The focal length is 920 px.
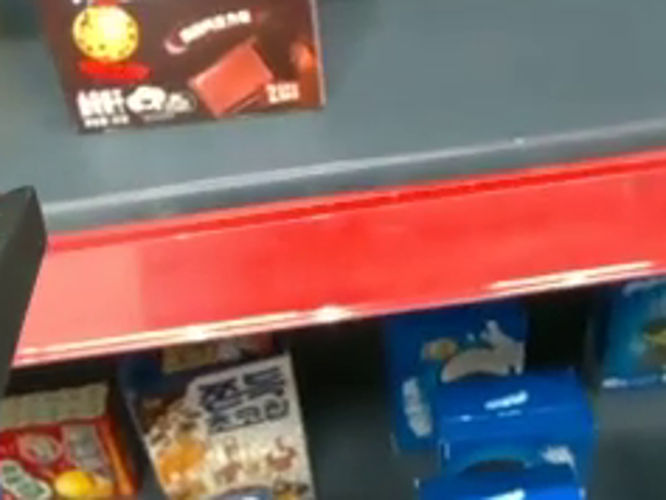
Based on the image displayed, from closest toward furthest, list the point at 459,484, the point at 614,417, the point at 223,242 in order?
the point at 223,242, the point at 459,484, the point at 614,417

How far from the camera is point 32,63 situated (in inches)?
14.44

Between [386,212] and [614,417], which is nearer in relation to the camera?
[386,212]

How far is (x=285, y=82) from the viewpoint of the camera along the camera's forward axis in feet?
1.035

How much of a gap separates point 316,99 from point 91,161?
7.9 centimetres

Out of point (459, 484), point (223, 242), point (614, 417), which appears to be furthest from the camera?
point (614, 417)

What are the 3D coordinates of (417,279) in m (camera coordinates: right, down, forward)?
(0.027, 0.010, 0.302)

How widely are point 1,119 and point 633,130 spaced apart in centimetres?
22.1

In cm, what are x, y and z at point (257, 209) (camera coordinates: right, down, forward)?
(-2.4, -1.2, 28.9)

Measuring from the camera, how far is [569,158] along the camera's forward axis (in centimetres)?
30.1

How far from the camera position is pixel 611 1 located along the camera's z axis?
37.2 cm

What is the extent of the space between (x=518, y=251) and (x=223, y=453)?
1.173ft

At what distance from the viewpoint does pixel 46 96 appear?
13.66 inches

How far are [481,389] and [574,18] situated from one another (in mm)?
283

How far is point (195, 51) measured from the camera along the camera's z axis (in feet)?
0.998

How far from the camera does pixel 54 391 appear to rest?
628mm

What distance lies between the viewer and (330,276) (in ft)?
0.981

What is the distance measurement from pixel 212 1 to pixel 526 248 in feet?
0.418

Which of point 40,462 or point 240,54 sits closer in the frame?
point 240,54

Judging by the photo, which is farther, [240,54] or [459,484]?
[459,484]

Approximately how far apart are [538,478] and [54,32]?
365mm

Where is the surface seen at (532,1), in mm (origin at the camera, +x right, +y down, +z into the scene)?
(80, -100, 377)

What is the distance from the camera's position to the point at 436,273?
30.2cm
